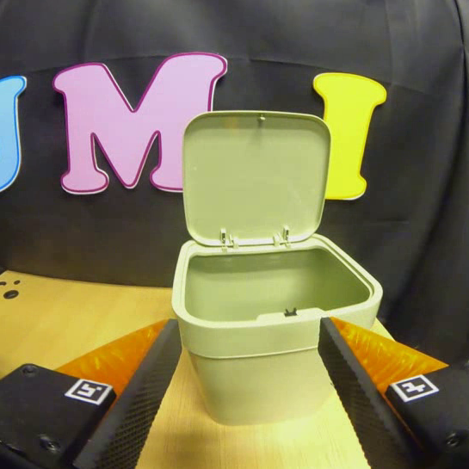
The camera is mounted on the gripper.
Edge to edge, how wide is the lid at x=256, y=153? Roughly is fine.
7 inches

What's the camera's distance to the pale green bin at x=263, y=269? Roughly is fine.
17 inches

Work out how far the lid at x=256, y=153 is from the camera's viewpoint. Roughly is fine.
13 inches

